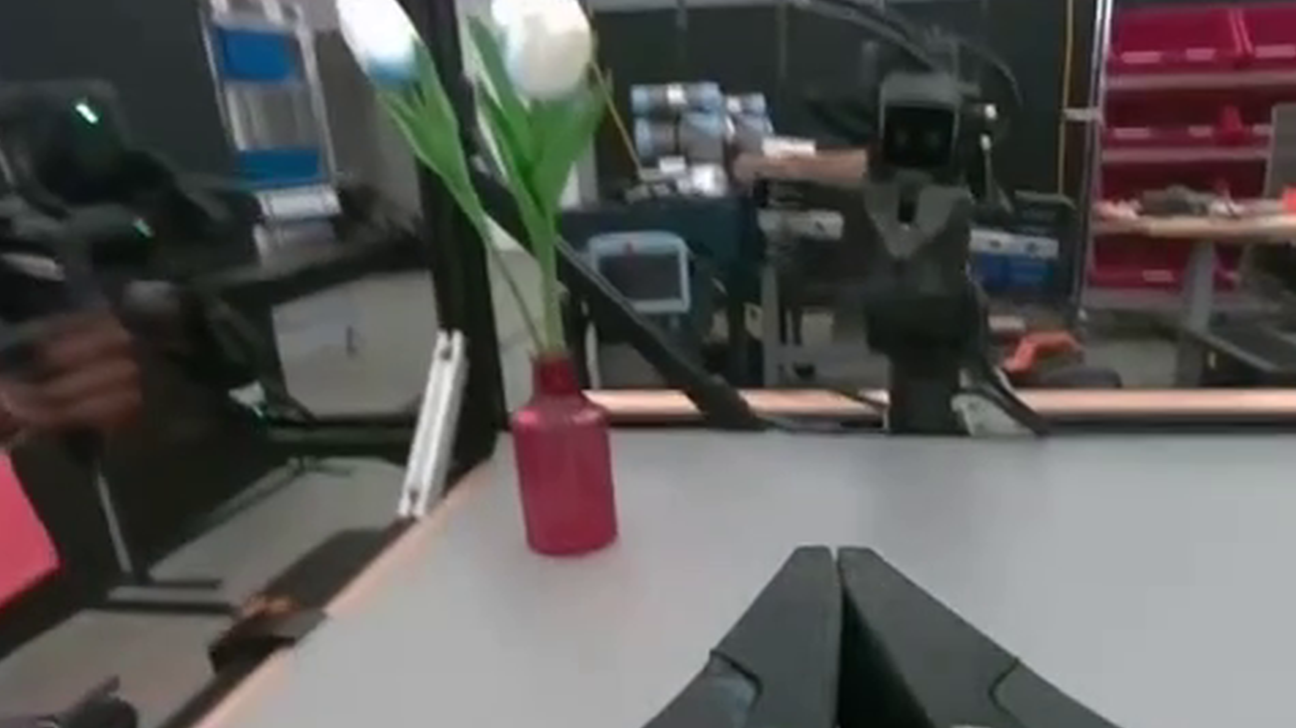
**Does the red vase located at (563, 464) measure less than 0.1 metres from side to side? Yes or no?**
Yes.

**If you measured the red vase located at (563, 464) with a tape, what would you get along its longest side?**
About 0.125 metres.

